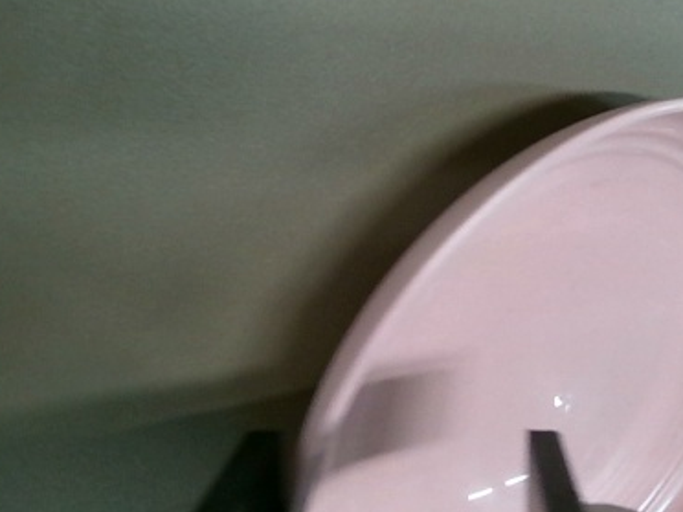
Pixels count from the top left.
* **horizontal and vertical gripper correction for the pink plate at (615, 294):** Right 6.0 cm; up 2.9 cm
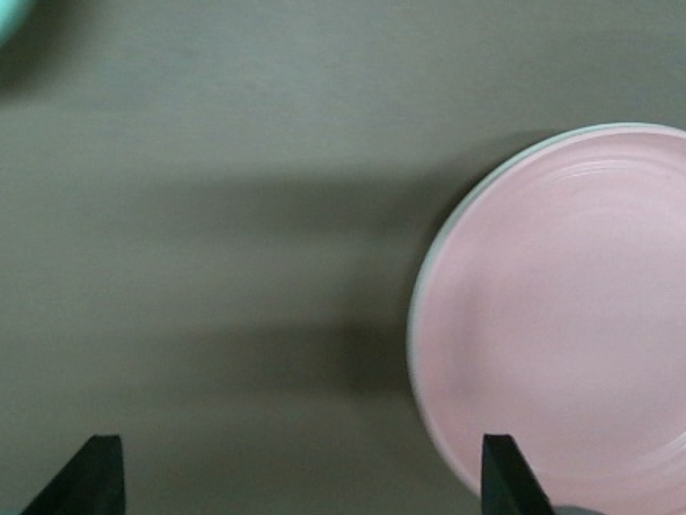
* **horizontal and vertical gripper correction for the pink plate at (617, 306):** Right 14.9 cm; up 0.6 cm
